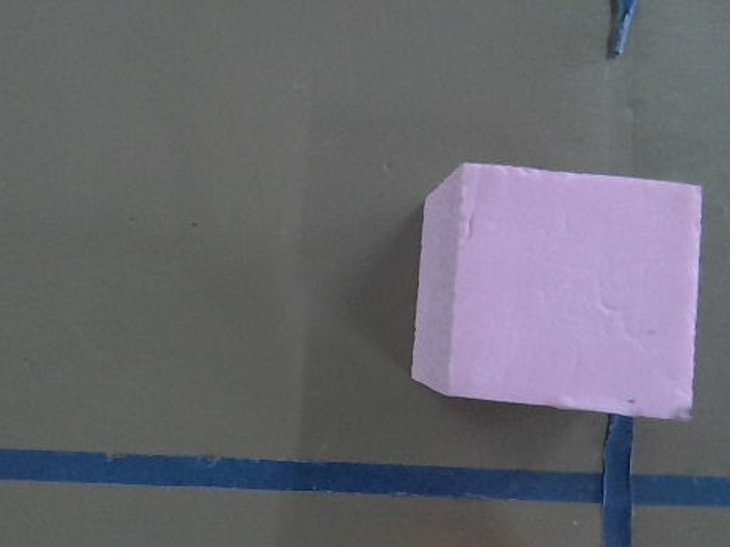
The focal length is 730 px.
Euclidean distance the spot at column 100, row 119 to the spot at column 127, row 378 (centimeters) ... 8.6
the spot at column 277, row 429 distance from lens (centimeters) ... 23.3
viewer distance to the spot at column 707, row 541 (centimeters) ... 24.4
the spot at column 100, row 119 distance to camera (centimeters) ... 23.5
